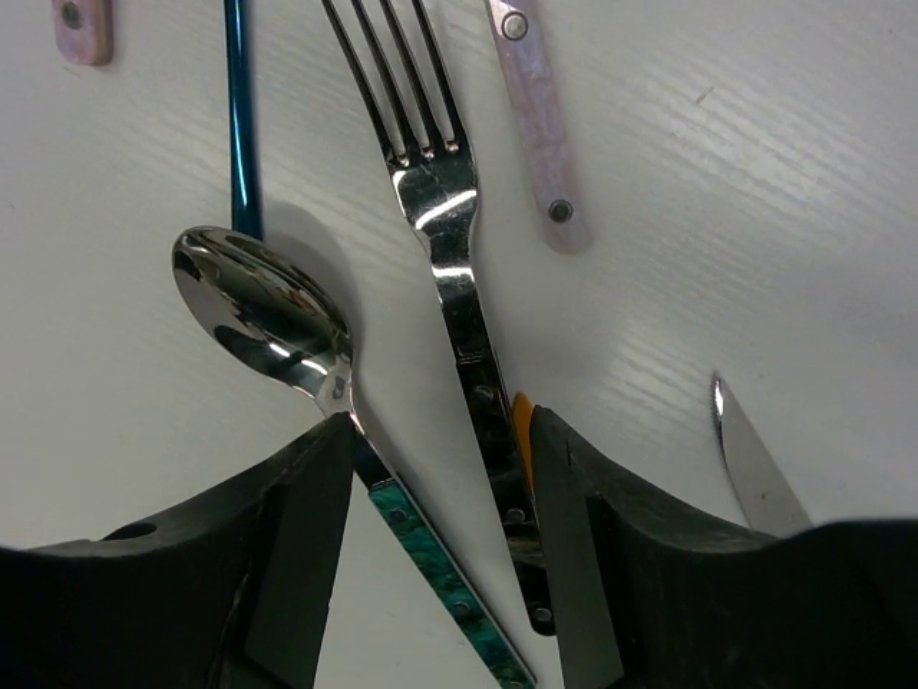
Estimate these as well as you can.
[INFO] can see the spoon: True.
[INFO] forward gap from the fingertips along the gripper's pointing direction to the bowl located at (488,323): Bowl not found.
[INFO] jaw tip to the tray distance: Can't see any tray.
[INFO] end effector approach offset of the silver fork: 41 millimetres.
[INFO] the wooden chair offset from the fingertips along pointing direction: Wooden chair not found.
